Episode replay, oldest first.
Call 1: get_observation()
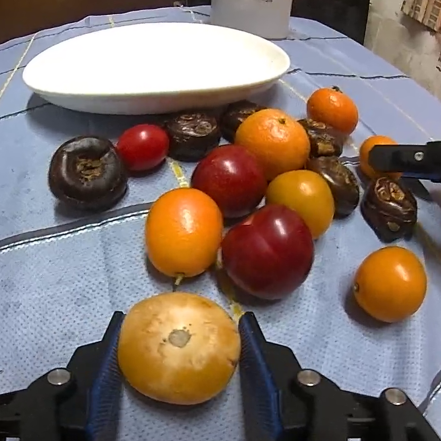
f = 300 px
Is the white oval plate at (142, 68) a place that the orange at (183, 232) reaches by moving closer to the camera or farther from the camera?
farther

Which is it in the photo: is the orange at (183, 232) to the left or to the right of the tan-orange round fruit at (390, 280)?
left

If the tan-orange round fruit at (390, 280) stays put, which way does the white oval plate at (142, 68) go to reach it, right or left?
right

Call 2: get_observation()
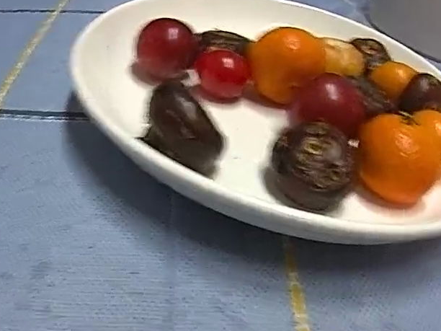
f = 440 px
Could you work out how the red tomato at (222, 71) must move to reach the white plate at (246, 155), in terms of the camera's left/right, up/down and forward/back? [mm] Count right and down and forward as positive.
(+10, +51, -20)

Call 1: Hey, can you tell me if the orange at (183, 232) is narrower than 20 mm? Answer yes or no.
no

